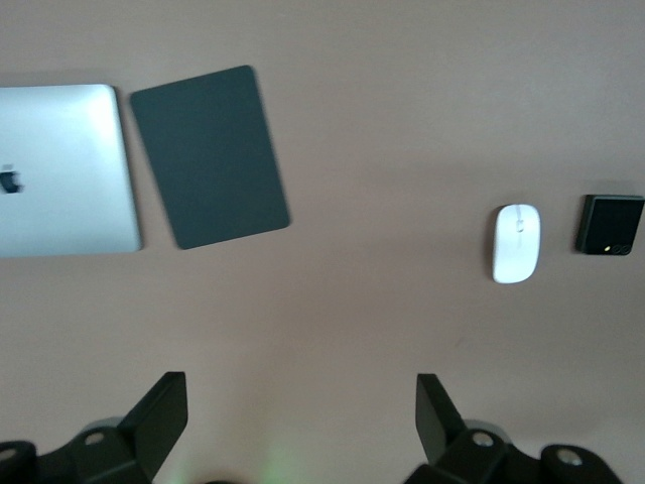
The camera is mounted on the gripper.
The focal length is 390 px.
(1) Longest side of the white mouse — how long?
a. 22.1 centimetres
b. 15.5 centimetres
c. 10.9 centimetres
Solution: c.
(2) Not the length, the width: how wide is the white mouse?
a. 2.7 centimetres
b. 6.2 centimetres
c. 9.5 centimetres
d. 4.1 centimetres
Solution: b.
